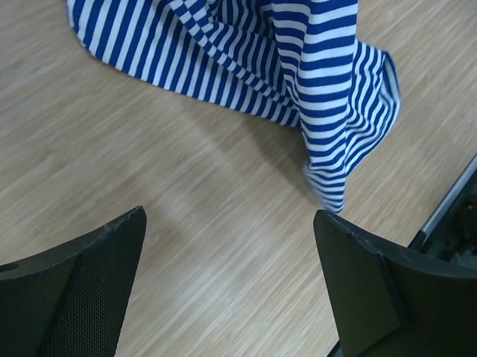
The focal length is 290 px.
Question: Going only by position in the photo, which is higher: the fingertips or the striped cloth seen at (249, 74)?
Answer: the striped cloth seen at (249, 74)

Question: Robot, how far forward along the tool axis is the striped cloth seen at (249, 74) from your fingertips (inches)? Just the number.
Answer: 5.6

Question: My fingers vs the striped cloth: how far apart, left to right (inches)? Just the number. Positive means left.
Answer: -0.5

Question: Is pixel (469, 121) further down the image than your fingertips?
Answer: no

